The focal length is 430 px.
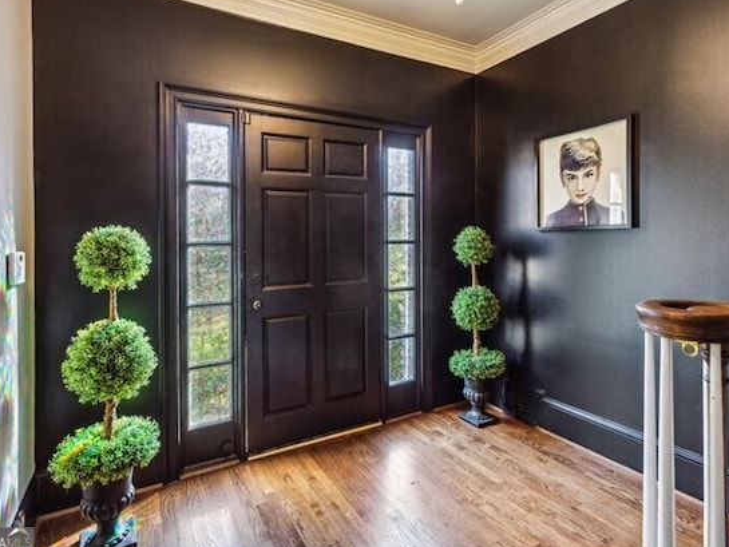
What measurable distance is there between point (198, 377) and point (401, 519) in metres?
1.38

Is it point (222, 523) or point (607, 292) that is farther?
point (607, 292)

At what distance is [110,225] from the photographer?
2288 mm

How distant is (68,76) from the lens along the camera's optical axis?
2.20 m

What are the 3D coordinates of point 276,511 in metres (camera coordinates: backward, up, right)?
(-2.15, -1.18, -0.44)

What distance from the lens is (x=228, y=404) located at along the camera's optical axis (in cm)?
264

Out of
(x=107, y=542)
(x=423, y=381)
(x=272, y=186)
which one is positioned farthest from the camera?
(x=423, y=381)

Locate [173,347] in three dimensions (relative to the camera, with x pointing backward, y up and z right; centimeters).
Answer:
(-244, -41, -107)

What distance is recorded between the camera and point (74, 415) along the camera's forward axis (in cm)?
224

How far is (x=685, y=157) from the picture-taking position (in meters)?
2.15

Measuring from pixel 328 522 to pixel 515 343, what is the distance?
1.87 metres

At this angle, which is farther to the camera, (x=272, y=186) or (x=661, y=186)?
(x=272, y=186)

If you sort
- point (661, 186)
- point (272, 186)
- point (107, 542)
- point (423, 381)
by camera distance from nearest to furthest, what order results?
point (107, 542) < point (661, 186) < point (272, 186) < point (423, 381)

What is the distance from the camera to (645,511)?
1049 millimetres

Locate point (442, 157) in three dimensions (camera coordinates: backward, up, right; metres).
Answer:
(-3.31, 0.91, 0.61)

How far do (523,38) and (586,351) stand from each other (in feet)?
7.27

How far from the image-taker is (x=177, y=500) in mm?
2266

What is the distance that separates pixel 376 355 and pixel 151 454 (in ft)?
5.17

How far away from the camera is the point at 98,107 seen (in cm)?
226

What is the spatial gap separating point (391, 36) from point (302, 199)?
1376 millimetres

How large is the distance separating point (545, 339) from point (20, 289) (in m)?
3.02

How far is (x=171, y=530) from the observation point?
2034mm

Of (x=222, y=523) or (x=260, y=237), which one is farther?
(x=260, y=237)
